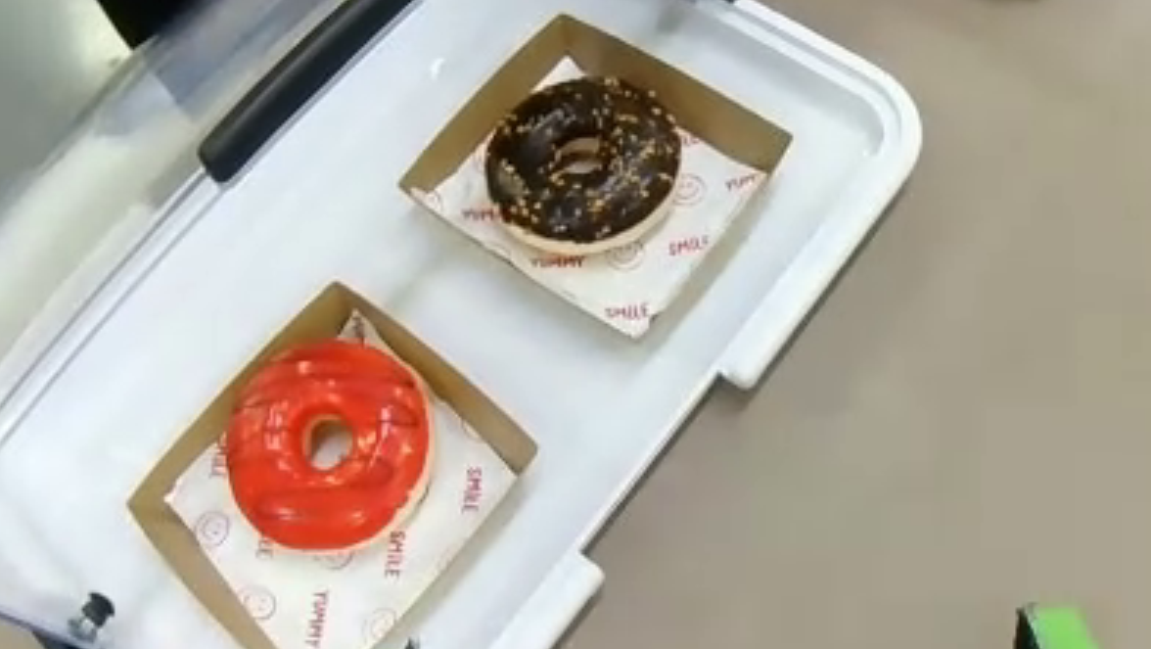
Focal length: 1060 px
**Hey, how wide's the chocolate donut at (585, 154)? [m]**
roughly 0.093 m

